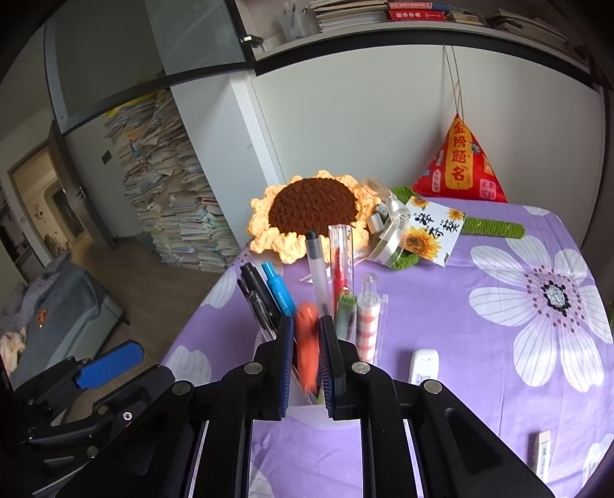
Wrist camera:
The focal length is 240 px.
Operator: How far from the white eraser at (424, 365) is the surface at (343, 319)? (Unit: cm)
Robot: 10.6
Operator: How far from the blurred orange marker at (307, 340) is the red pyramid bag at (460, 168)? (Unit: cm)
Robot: 44.4
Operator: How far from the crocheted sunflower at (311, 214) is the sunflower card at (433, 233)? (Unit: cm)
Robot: 15.9
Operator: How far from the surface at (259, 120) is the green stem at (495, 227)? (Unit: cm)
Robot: 61.6
